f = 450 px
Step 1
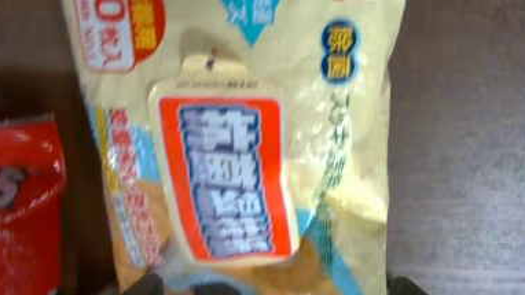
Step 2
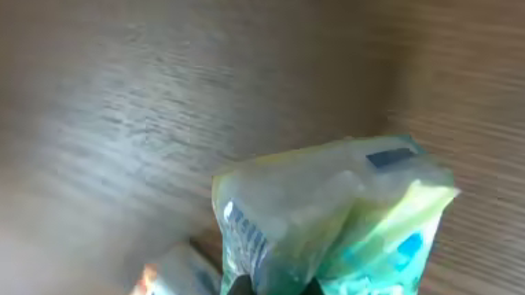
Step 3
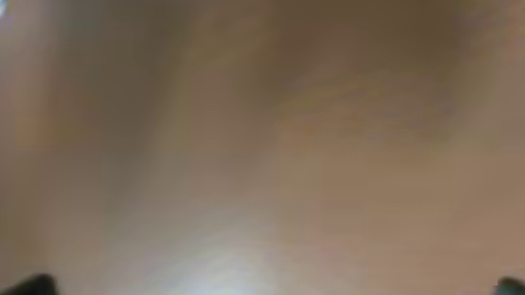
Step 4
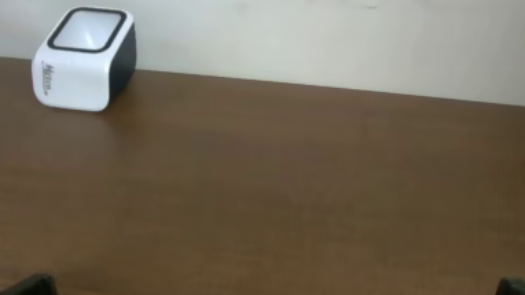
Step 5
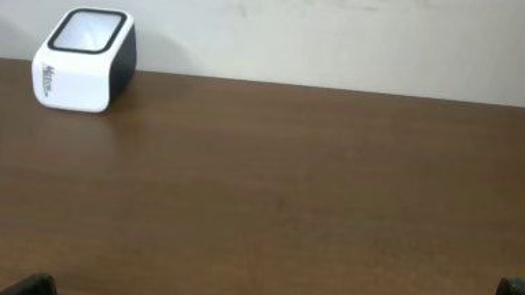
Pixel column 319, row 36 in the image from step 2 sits 13 cm from the camera.
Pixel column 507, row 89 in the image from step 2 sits 11 cm from the camera.
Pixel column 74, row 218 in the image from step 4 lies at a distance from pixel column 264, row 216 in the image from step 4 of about 15 cm.
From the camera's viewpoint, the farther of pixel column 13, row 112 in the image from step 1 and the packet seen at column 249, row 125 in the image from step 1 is pixel column 13, row 112 in the image from step 1.
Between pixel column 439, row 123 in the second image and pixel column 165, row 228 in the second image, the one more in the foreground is pixel column 439, row 123 in the second image.
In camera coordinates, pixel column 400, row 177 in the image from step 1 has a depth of 20 cm.
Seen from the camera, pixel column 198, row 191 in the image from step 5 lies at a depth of 40 cm.
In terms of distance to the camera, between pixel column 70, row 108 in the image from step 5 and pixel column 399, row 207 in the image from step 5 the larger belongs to pixel column 70, row 108 in the image from step 5.
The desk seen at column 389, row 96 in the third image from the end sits 17 cm from the camera.
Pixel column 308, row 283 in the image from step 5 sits 32 cm from the camera.
